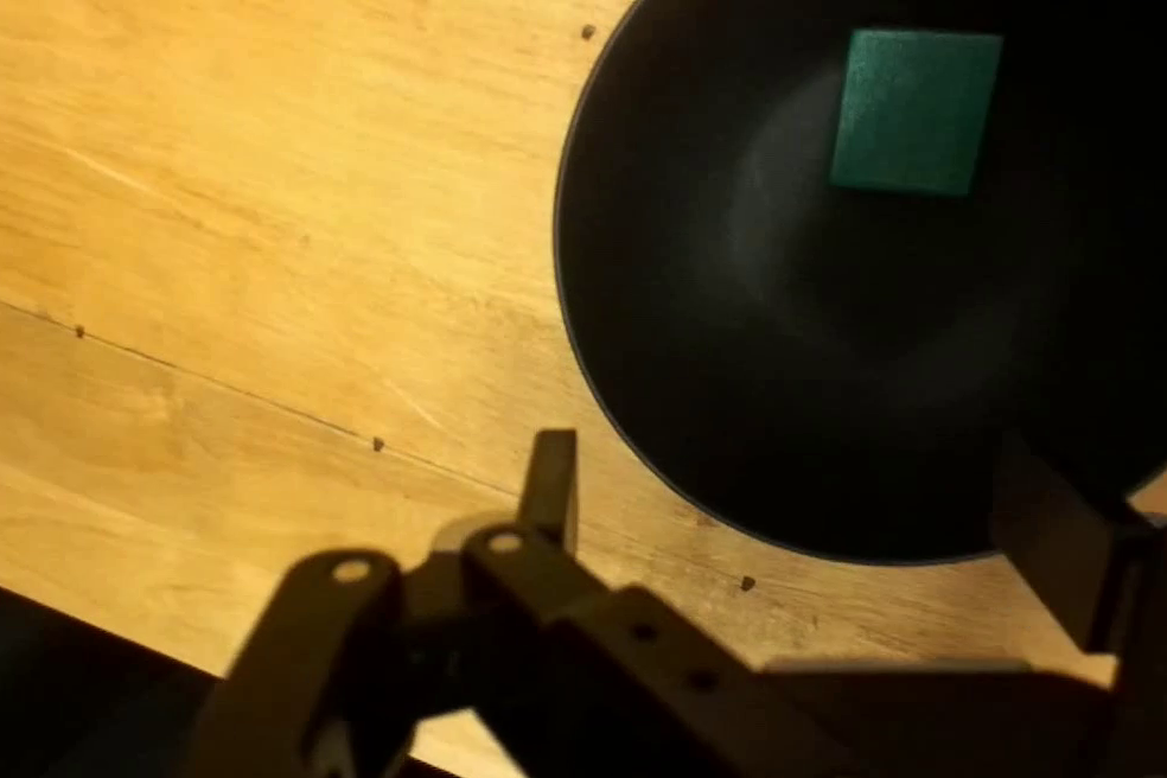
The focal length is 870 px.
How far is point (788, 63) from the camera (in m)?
0.255
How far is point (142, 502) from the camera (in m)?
0.378
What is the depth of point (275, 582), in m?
0.373
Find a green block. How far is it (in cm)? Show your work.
Location: (916, 113)
Opposite edges: (839, 99), (986, 121)
Apparent size = √((986 - 839)² + (121 - 99)²) = 149 px
Physical size ≈ 4.1 cm
Depth = focal length · physical size / apparent size = 870 · 4.1 / 149 = 23.9 cm
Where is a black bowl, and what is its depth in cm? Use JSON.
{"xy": [882, 330], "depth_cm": 27.1}
